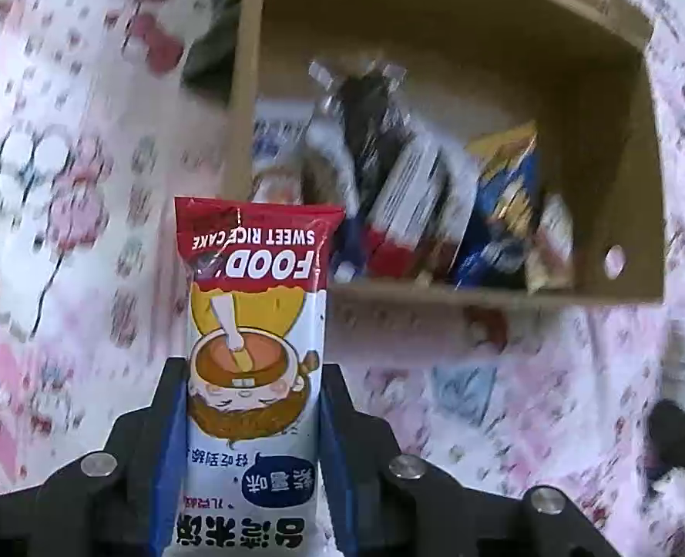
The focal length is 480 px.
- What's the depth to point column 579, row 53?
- 29.5 cm.
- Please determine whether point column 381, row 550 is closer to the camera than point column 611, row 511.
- yes
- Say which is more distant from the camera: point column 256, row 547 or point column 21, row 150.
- Point column 21, row 150 is further away.
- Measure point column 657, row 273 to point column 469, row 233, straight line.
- Approximately 14.3 cm.
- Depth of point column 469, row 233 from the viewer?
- Roughly 29.9 cm from the viewpoint.
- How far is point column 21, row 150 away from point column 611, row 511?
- About 50.6 cm apart.
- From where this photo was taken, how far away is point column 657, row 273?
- Depth: 27.7 cm.
